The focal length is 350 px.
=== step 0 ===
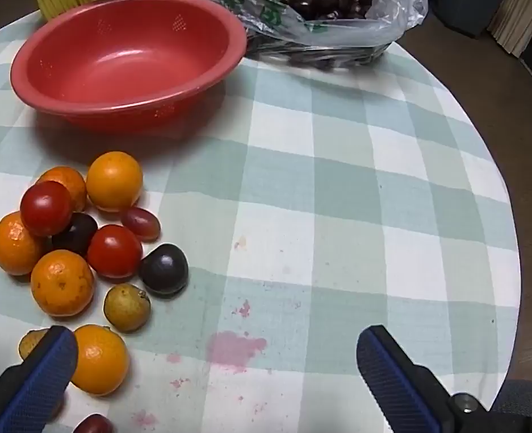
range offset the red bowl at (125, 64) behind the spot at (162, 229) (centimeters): 8.5
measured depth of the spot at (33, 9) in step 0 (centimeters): 126.1
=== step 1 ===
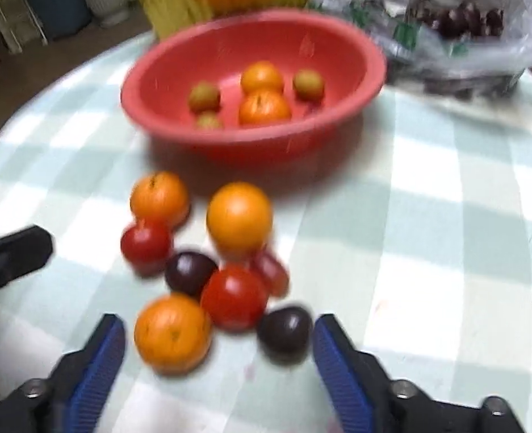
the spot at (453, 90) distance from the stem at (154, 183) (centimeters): 27.1
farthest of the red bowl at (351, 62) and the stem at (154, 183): red bowl
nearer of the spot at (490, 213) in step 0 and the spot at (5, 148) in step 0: spot at (5, 148) in step 0
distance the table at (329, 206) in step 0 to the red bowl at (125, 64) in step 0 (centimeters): 23.8
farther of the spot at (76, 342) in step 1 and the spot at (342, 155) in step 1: spot at (342, 155) in step 1
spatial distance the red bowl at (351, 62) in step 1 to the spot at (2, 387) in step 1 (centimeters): 34.3
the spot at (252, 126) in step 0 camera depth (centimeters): 27.8
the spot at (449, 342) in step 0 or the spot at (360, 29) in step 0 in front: spot at (449, 342) in step 0
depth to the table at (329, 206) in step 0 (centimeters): 24.8
